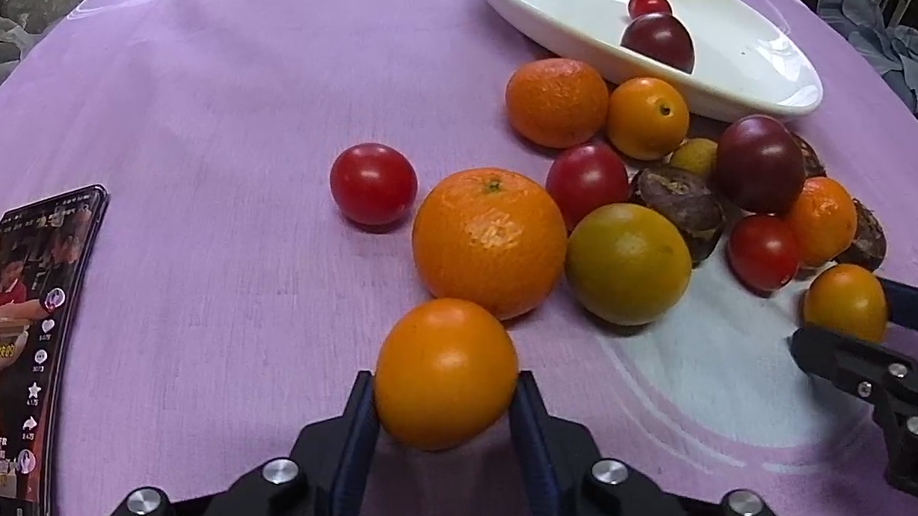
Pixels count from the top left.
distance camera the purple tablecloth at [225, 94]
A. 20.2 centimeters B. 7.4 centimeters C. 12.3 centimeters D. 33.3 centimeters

A

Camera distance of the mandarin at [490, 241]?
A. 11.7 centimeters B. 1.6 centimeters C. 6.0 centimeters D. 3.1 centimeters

A

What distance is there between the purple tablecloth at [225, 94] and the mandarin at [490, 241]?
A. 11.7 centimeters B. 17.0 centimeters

B

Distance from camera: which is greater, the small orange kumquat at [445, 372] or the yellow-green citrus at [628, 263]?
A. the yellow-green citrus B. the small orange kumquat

A

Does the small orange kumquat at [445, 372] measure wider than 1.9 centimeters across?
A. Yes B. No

A

